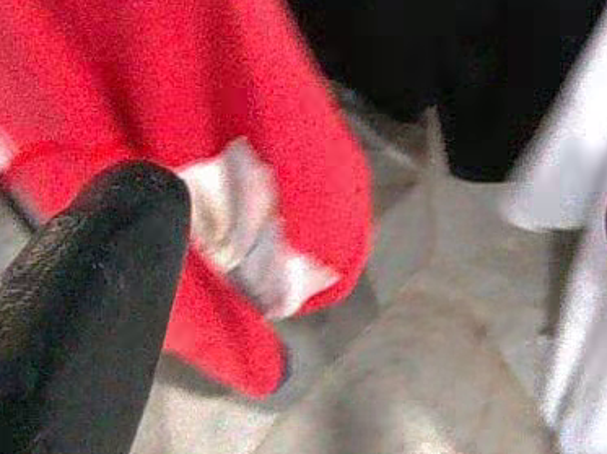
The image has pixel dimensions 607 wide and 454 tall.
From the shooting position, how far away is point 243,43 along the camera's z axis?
360mm

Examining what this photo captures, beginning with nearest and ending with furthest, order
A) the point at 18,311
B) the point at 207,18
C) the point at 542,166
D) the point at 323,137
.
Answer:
the point at 18,311 < the point at 207,18 < the point at 323,137 < the point at 542,166

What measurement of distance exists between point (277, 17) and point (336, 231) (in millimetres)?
163

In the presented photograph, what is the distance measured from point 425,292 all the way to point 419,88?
283 mm

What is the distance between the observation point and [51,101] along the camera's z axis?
14.63 inches

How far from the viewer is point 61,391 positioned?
0.214 feet

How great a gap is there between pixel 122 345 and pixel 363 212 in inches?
15.36

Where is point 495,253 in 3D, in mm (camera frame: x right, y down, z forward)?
(261, 34, 893)

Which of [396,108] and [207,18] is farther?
[396,108]

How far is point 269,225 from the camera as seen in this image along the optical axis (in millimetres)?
480

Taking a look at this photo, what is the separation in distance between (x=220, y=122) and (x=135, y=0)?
0.328ft

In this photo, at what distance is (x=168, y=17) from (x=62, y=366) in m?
0.320

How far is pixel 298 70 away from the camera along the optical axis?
37.8cm

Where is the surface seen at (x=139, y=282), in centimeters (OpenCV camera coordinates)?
(-2.0, 0.6, 8.3)

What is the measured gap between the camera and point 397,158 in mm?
1018

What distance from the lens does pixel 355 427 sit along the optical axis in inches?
31.33

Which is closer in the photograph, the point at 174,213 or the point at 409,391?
the point at 174,213

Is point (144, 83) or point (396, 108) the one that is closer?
point (144, 83)

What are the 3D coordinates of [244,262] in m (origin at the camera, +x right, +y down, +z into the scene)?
(-0.044, 0.026, 0.524)

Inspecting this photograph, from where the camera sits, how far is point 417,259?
0.909 meters

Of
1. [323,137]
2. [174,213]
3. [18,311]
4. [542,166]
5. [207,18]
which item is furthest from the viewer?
[542,166]

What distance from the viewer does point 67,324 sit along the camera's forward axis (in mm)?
67

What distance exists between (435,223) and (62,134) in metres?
0.641
